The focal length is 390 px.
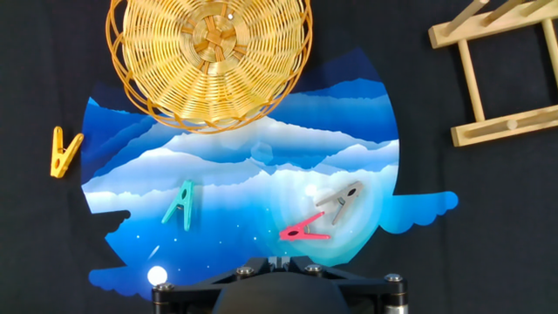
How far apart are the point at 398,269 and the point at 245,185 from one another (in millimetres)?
195

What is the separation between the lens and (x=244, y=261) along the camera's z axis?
1.468 feet

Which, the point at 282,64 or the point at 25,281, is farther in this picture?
the point at 25,281

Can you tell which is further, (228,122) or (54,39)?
(54,39)

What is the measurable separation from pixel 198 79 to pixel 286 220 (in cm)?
18.6

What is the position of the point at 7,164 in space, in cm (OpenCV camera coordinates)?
(-32.1, 0.2, 46.0)

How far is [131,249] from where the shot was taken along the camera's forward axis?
17.85 inches

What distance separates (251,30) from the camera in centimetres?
43.9

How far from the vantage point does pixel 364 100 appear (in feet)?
1.456

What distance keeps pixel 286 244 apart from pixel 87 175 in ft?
0.794

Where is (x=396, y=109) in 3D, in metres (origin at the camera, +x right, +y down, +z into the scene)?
(0.128, -0.060, 0.443)

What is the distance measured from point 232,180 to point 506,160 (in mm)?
306

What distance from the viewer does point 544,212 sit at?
435mm

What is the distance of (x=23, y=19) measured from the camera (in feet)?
1.508

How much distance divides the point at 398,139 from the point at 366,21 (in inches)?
5.43

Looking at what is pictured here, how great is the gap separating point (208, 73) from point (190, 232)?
18.1 centimetres

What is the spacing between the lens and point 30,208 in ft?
1.505

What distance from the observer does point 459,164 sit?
1.441 feet

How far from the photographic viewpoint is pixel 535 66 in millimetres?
435

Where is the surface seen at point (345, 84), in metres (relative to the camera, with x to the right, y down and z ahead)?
(0.071, -0.088, 0.444)
